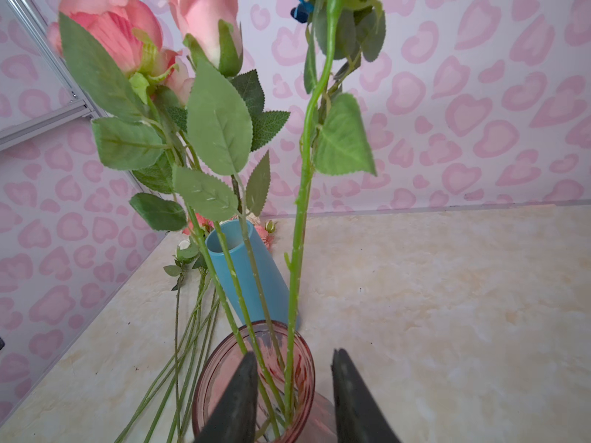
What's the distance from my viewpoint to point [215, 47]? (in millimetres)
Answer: I'd estimate 166 millimetres.
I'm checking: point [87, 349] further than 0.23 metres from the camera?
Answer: Yes
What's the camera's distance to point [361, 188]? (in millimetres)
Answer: Maybe 631 millimetres.
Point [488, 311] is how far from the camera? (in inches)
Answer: 15.2 inches from the camera.
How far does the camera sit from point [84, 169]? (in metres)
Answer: The depth is 0.680 metres.
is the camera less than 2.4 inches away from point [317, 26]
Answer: No
